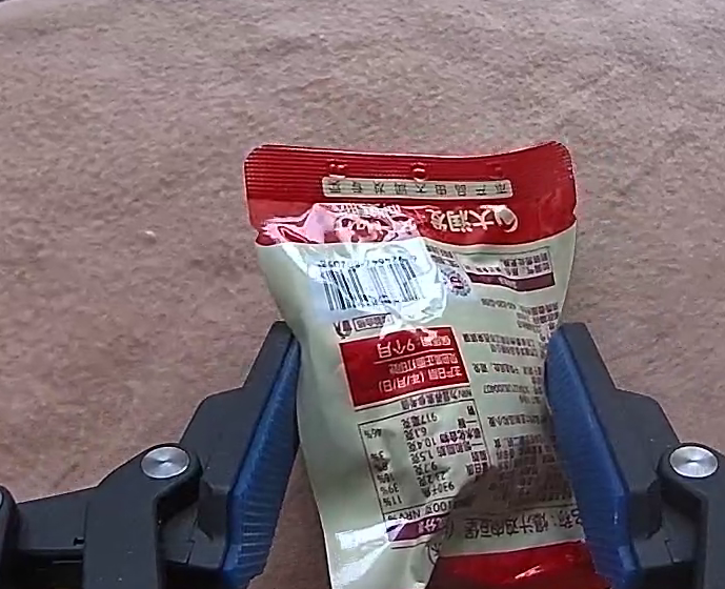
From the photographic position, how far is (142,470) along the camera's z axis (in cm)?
8.3

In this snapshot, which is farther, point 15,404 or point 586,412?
point 15,404

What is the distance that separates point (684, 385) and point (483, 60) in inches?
4.23

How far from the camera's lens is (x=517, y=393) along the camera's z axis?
0.11 metres

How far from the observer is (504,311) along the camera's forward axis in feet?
0.40

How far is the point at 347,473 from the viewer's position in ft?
0.35

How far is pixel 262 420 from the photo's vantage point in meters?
0.09

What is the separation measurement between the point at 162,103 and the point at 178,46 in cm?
2.2

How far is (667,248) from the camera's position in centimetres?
15.5

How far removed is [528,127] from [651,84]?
4.8 centimetres

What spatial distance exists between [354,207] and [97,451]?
7.7cm

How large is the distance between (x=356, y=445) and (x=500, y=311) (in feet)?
0.13

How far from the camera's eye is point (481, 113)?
17.0 cm

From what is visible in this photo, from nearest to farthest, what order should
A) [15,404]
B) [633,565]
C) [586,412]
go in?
[633,565]
[586,412]
[15,404]

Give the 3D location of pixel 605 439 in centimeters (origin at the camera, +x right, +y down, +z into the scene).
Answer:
(3.3, 2.1, 8.6)

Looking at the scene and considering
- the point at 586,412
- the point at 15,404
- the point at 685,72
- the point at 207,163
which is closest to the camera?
the point at 586,412

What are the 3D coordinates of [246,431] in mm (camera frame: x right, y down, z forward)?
(-17, 20, 91)

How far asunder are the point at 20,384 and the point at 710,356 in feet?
0.54

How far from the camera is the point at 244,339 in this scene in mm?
142

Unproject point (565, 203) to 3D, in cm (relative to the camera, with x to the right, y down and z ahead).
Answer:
(4.4, -1.9, 13.4)

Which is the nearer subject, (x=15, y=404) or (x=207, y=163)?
(x=15, y=404)

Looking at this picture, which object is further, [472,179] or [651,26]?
[651,26]

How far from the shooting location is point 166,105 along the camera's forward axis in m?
0.17
